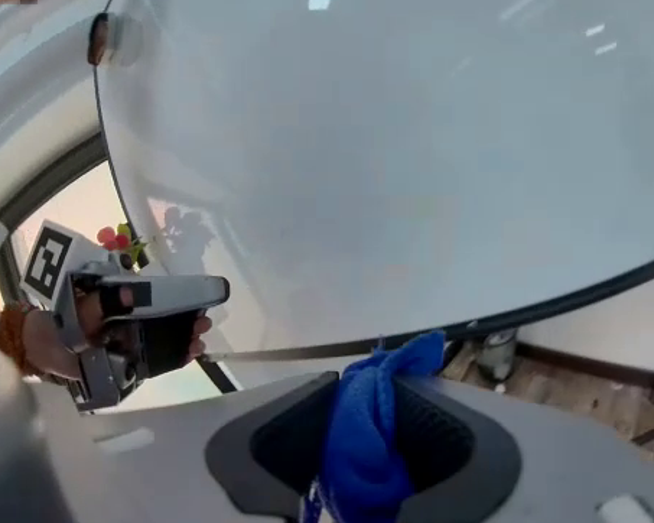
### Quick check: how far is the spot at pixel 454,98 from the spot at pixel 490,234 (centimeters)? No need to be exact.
Looks like 10cm.

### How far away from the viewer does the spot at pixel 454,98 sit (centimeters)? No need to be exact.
It's about 12cm away.

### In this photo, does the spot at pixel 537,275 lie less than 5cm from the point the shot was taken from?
No

